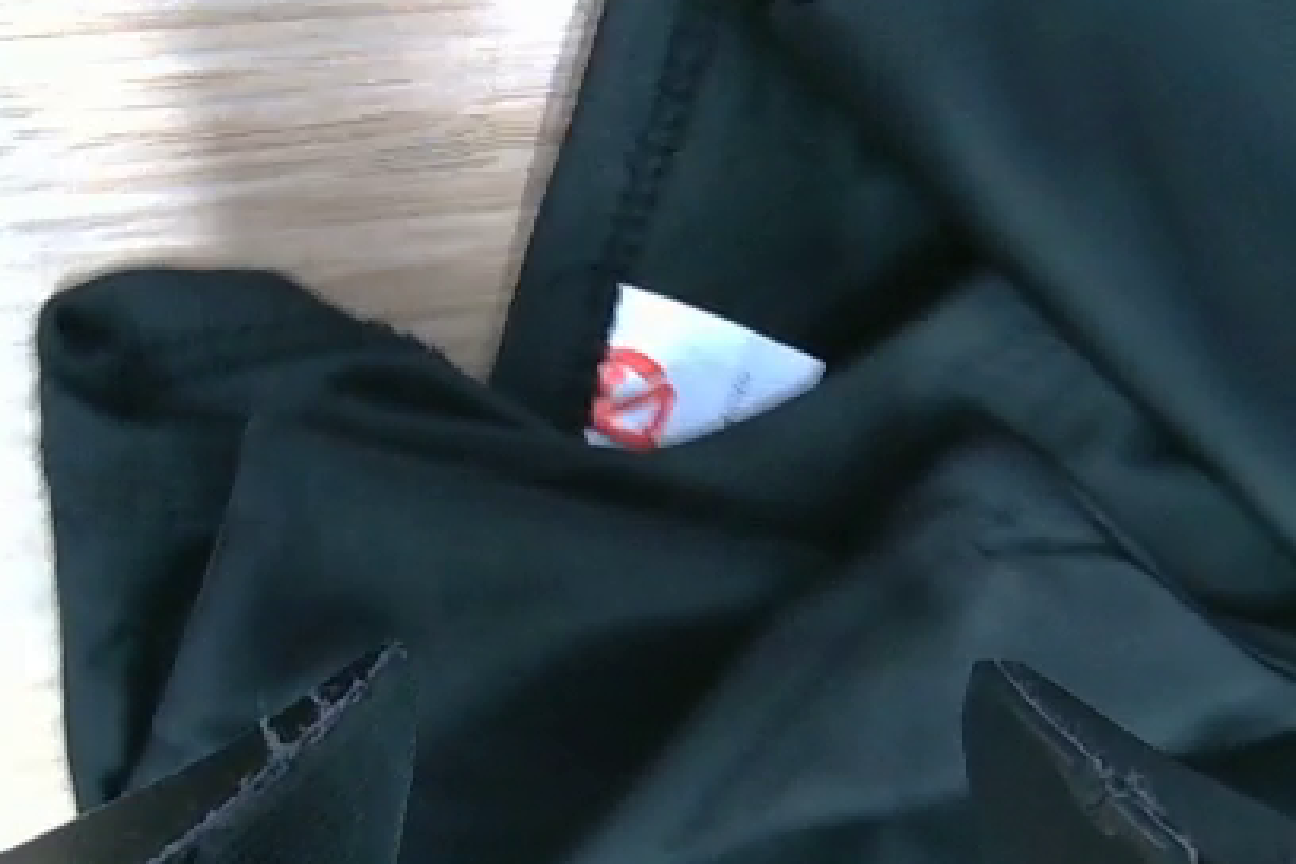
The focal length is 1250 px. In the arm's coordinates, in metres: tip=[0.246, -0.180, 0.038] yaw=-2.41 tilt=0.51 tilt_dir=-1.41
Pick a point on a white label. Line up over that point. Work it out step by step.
White label: pixel (684, 373)
Spot straight below the gripper: (681, 650)
Error right in the image ≈ 0.005 m
Error up in the image ≈ 0.031 m
Image right, in the arm's axes = (cos(yaw), sin(yaw)) = (cos(-2.41), sin(-2.41)) = (-0.744, -0.668)
Image up, in the arm's axes = (-sin(yaw), cos(yaw)) = (0.668, -0.744)
Move = error right × image right + error up × image up = 0.005 × (-0.744, -0.668) + 0.031 × (0.668, -0.744) = (0.017, -0.026) m
Goal = tip + move = (0.246, -0.180) + (0.017, -0.026) = (0.263, -0.206) m
Length of the move = √(0.017² + (-0.026)²) = 0.031 m
Lined up to begin with (within 0.02 m)? 0.031 ≥ 0.02, so no
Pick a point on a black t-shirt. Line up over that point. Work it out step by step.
Black t-shirt: pixel (1221, 157)
Spot straight below the gripper: (681, 650)
Error right in the image ≈ 0.065 m
Error up in the image ≈ 0.057 m
Image right, in the arm's axes = (cos(yaw), sin(yaw)) = (cos(-2.41), sin(-2.41)) = (-0.744, -0.668)
Image up, in the arm's axes = (-sin(yaw), cos(yaw)) = (0.668, -0.744)
Move = error right × image right + error up × image up = 0.065 × (-0.744, -0.668) + 0.057 × (0.668, -0.744) = (-0.010, -0.086) m
Goal = tip + move = (0.246, -0.180) + (-0.010, -0.086) = (0.236, -0.266) m
Length of the move = √((-0.010)² + (-0.086)²) = 0.087 m
Lined up to begin with (within 0.02 m)? 0.087 ≥ 0.02, so no
